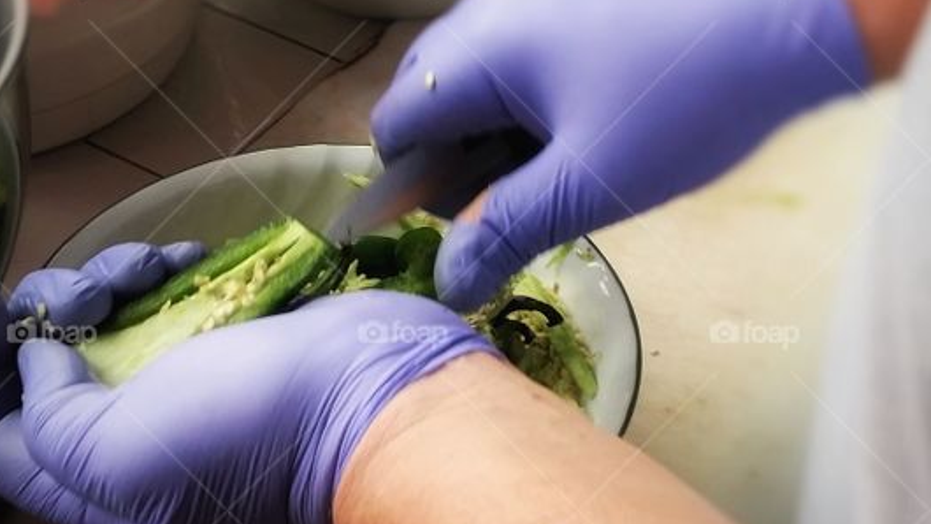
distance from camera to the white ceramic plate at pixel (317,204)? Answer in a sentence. The depth of the white ceramic plate at pixel (317,204) is 0.784 m.
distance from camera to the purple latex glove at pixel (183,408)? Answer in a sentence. The depth of the purple latex glove at pixel (183,408) is 0.768 m.
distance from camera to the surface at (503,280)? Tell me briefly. The depth of the surface at (503,280) is 0.794 m.
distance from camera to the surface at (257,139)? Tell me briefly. The depth of the surface at (257,139) is 0.782 m.
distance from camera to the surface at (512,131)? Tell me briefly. The depth of the surface at (512,131) is 0.832 m.
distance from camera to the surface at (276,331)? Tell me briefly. The depth of the surface at (276,331) is 0.758 m.
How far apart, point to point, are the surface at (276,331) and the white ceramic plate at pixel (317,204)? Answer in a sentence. Between the surface at (276,331) and the white ceramic plate at pixel (317,204), the distance is 0.055 m.
